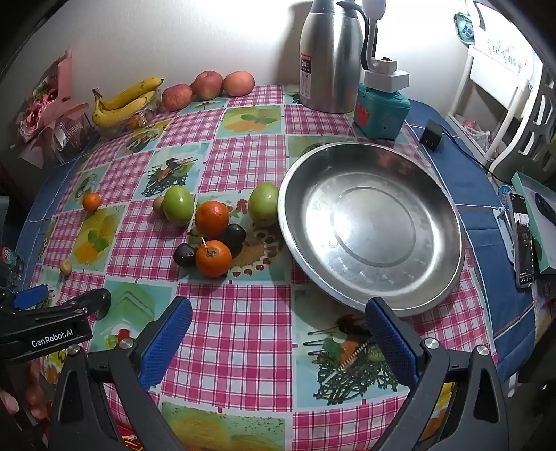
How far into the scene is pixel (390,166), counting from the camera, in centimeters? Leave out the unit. 26.5
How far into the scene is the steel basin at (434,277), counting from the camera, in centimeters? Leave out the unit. 19.0
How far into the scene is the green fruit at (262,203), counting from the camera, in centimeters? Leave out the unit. 21.6
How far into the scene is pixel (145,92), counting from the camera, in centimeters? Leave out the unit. 36.6
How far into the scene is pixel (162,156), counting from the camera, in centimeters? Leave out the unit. 32.2
